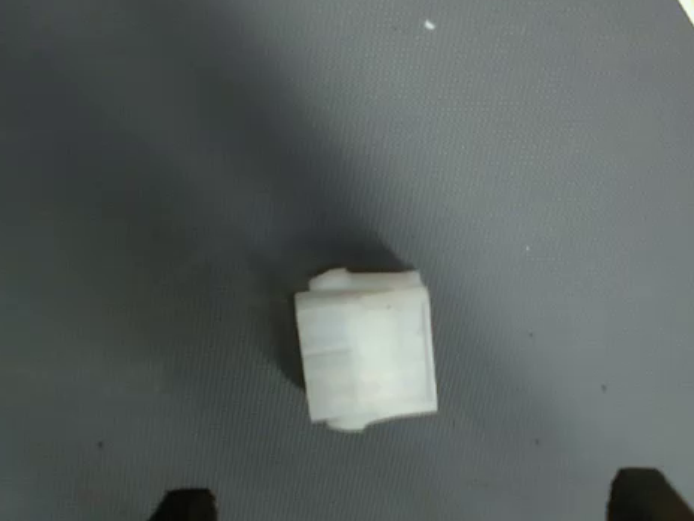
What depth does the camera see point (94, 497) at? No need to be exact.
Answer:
~17 centimetres
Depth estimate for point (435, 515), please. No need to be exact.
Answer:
~18 centimetres
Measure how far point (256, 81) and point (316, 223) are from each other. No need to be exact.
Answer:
~3 centimetres
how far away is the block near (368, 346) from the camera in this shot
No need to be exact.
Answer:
~16 centimetres
